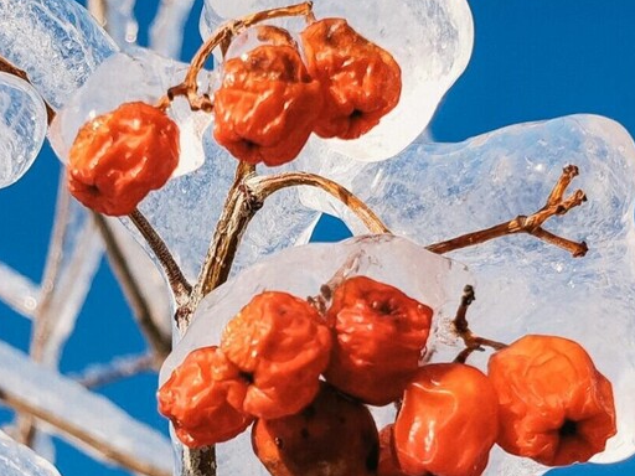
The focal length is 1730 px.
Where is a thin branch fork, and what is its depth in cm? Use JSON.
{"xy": [528, 222], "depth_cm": 11.5}
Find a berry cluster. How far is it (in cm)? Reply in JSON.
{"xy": [385, 365], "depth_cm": 10.9}
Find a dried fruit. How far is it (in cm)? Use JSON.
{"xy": [551, 401], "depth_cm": 11.1}
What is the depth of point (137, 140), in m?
0.12
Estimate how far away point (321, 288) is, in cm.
11.1
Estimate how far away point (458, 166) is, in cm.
13.0
